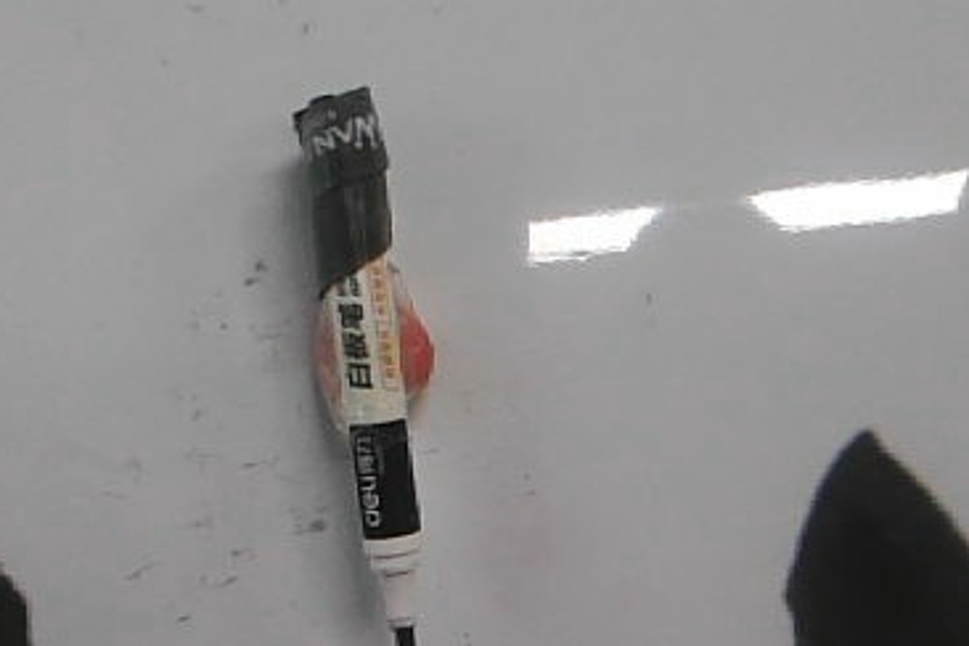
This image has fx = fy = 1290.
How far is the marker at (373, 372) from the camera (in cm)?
32.2
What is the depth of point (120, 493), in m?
0.341
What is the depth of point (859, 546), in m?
0.104
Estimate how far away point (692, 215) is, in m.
0.338
